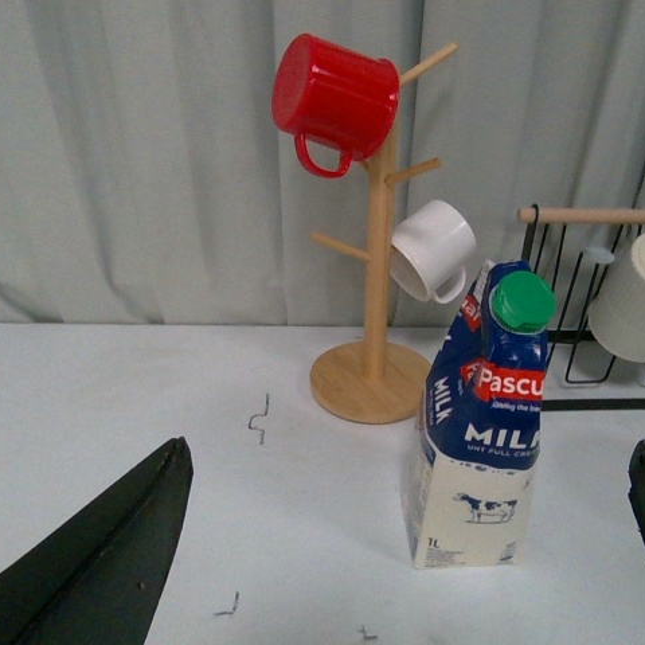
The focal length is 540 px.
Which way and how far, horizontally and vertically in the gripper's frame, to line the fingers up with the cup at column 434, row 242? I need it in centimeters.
Right 6.3 centimeters; down 9.7 centimeters.
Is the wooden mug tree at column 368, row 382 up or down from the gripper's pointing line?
Down.
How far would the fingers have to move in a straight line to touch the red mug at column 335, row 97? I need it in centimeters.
Around 31.1 centimeters.
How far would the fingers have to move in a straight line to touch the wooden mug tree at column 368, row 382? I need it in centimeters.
Around 42.1 centimeters.
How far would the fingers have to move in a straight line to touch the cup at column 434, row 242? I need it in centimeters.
Around 38.2 centimeters.
